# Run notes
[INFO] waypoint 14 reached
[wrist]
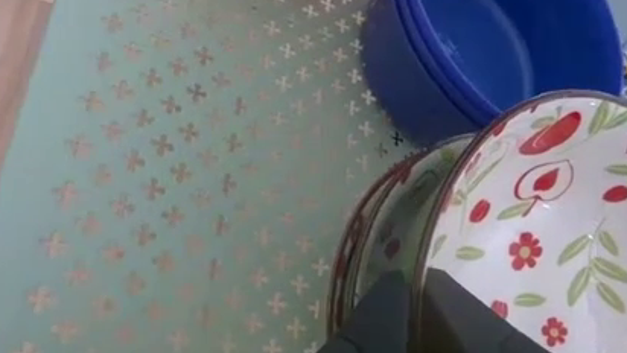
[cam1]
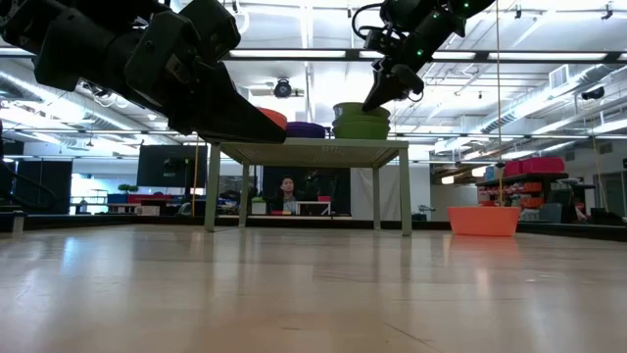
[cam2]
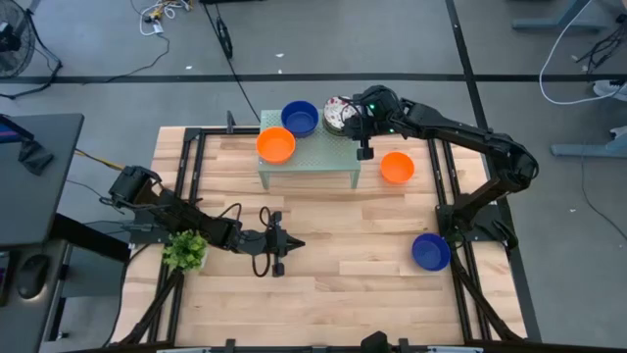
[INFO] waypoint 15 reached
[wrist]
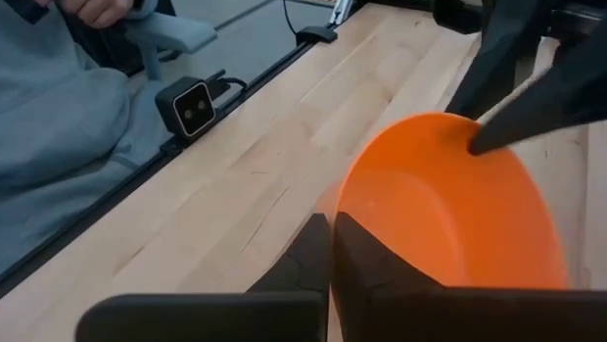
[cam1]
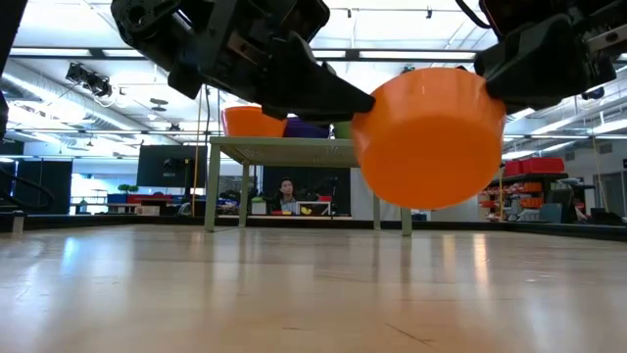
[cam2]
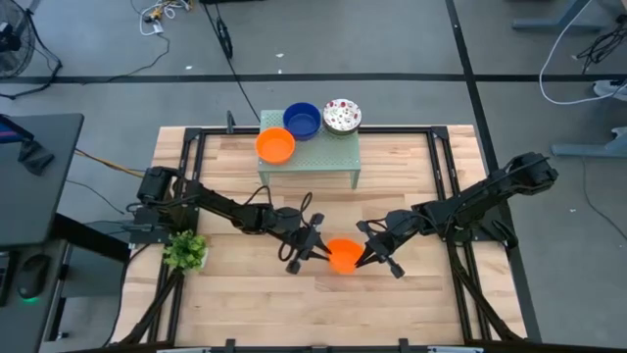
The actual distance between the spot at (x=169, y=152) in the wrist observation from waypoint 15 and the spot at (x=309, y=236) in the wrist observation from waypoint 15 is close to 10.5 in.
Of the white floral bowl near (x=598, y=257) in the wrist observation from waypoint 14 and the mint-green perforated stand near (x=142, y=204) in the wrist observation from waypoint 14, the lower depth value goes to the white floral bowl.
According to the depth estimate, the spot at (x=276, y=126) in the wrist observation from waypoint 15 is 13.3 in from the camera.
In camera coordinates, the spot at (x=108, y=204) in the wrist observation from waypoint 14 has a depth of 6.4 in.
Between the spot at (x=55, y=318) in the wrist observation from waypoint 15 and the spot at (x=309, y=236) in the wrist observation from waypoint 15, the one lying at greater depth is the spot at (x=55, y=318) in the wrist observation from waypoint 15.
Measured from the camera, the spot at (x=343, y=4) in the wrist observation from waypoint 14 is 9.1 in away.
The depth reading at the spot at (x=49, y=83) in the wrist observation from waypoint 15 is 18.7 in.
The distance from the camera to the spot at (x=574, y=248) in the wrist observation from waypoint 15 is 8.9 in.
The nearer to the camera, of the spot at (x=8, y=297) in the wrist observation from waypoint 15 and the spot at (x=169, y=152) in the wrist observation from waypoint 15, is the spot at (x=8, y=297) in the wrist observation from waypoint 15.
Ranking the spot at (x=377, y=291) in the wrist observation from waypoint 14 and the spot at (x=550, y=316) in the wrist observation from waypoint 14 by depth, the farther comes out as the spot at (x=550, y=316) in the wrist observation from waypoint 14.
